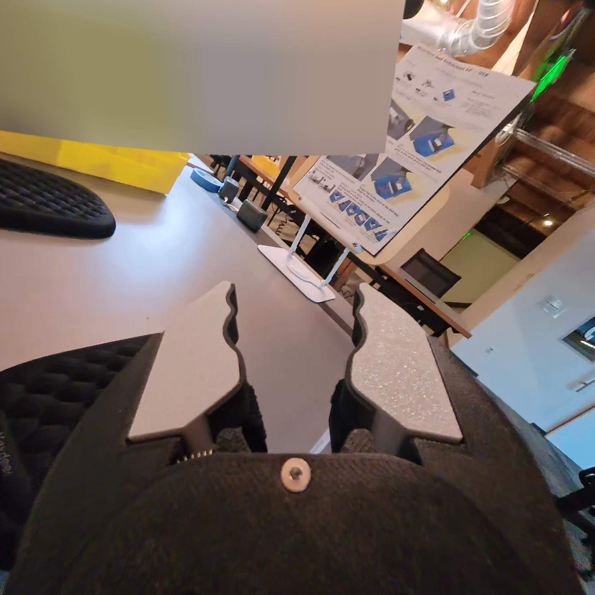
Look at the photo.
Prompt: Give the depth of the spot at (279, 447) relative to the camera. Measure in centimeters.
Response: 25.5 cm

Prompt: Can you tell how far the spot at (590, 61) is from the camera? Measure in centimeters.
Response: 272.4 cm

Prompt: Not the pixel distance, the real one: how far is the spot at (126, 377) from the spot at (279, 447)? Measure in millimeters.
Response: 224 mm

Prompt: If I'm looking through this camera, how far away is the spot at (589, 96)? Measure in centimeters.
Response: 281.1 cm

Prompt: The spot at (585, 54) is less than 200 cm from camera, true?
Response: no

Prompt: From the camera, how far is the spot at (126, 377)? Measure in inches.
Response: 2.9 in

